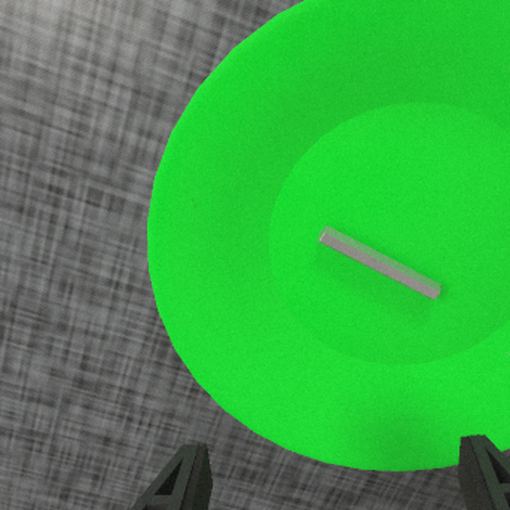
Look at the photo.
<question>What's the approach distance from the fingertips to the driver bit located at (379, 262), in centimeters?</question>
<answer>9.4</answer>
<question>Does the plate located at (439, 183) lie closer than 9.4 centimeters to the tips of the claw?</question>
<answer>No</answer>
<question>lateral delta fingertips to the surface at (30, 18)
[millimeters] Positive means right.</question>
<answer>-101</answer>
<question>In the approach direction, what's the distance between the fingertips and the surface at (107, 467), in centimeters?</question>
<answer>10.4</answer>
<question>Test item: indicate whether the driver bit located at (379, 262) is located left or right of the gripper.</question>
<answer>right</answer>
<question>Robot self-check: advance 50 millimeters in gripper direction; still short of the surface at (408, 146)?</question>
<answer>Yes</answer>
